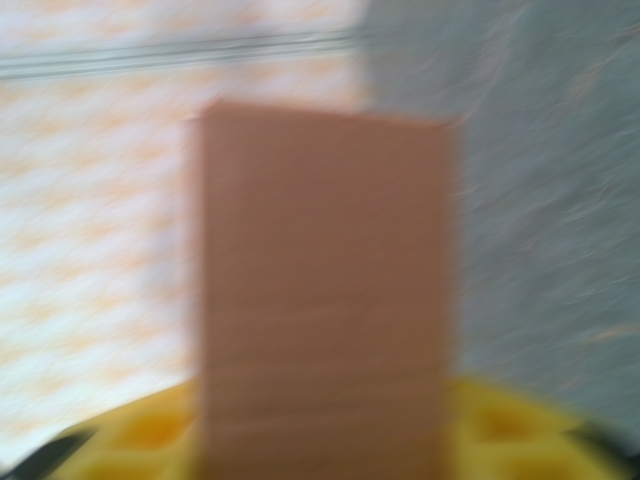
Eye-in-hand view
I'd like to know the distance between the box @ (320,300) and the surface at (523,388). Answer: 42 cm
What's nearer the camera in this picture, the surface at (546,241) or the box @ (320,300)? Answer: the box @ (320,300)
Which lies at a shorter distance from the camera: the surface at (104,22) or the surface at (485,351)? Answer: the surface at (485,351)
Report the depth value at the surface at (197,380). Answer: 6 cm
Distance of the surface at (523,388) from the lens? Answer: 40 cm
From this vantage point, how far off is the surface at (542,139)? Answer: 32 cm
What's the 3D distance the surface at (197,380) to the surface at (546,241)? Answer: 35 cm
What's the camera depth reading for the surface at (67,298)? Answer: 77 cm
